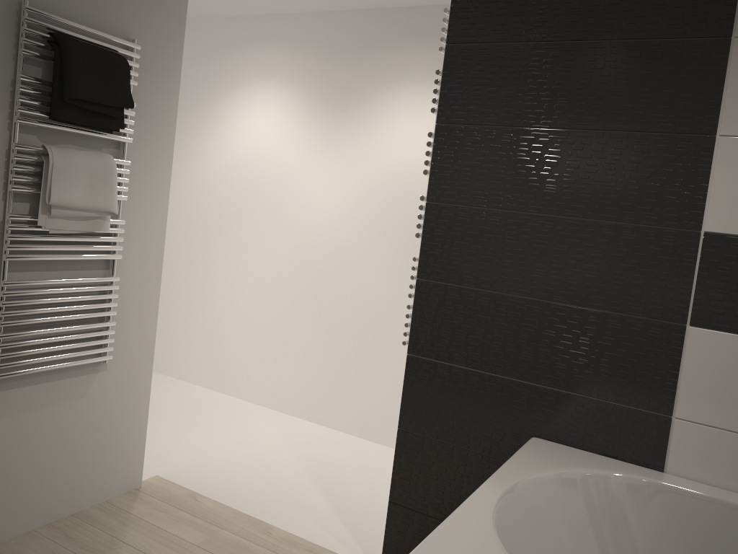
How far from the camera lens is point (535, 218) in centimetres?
211

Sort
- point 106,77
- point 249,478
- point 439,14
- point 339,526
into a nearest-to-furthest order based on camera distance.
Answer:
point 106,77
point 339,526
point 249,478
point 439,14

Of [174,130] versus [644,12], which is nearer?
[644,12]

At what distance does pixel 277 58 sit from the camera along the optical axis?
13.5 ft

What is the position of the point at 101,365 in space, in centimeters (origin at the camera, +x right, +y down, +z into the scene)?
(-108, 44, 260)

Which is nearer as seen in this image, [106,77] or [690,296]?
[690,296]

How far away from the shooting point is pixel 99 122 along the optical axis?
233 centimetres

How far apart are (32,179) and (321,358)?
2.16m

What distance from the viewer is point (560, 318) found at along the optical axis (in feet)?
6.80

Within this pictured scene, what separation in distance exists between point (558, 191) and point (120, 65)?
1632 mm

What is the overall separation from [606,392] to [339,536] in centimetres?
131

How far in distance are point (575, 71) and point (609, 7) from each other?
0.21 m

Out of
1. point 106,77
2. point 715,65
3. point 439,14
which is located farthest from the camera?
point 439,14

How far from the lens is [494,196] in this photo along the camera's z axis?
218cm

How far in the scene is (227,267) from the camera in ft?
14.2

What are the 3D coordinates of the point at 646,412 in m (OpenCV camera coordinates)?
(0.85, 0.48, 1.95)

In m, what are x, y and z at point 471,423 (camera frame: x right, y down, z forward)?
(0.36, 0.58, 2.22)

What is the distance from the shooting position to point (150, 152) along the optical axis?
8.73 feet

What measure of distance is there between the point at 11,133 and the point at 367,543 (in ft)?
6.70

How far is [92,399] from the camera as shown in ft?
8.46

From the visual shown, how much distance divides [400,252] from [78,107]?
1.94 meters

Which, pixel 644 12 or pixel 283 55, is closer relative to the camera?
pixel 644 12

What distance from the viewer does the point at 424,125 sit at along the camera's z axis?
3.61m
